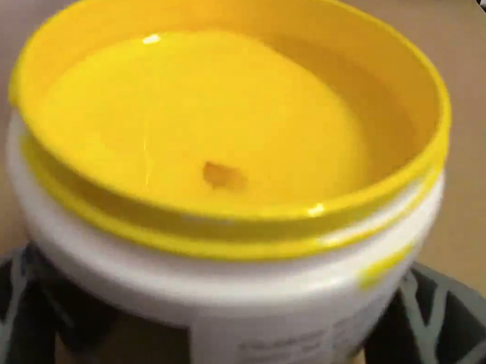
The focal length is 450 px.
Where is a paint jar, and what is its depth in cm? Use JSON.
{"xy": [196, 284], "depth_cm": 5.9}
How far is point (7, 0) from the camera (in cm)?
26.1
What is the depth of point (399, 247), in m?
0.067
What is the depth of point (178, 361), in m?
0.067
